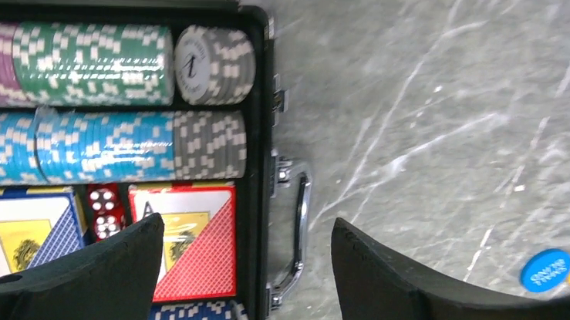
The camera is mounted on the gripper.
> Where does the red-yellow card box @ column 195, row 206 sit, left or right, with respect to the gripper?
Left, that's it.
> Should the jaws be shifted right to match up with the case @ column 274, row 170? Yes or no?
Yes
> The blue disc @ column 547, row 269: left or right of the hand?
Pretty sure it's right.
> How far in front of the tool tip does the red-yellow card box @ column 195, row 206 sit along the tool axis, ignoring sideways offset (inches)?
The red-yellow card box @ column 195, row 206 is 1.7 inches ahead.
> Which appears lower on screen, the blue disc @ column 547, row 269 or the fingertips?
The blue disc @ column 547, row 269 is lower in the image.
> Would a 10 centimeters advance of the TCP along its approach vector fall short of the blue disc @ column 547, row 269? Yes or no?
No
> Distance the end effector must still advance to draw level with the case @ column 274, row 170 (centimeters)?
5.5 centimeters in the pointing direction.
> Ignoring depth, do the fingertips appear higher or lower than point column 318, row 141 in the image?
In the image, the fingertips appear lower than point column 318, row 141.
